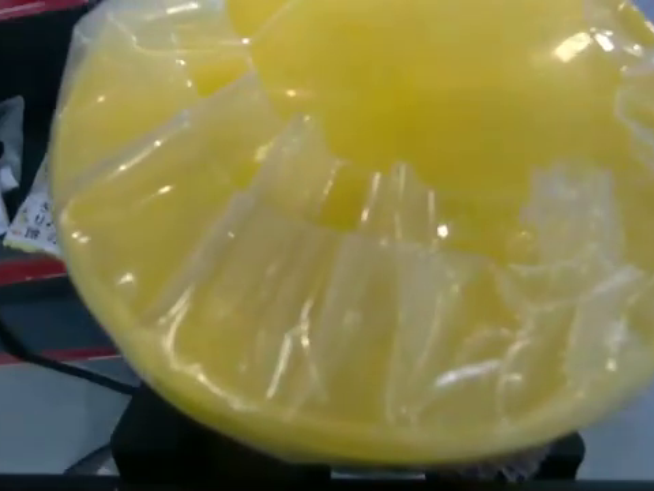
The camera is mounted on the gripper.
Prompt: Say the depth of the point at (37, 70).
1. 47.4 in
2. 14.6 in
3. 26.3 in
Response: 3

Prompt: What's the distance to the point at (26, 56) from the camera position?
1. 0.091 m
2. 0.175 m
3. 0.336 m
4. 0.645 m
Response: 4

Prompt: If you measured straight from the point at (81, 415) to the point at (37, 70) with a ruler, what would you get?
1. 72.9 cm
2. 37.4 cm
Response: 1

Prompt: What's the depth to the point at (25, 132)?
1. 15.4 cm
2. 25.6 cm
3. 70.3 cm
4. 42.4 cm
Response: 3

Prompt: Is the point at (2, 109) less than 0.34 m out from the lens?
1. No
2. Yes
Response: 1

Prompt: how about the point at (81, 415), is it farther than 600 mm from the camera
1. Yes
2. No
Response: 1

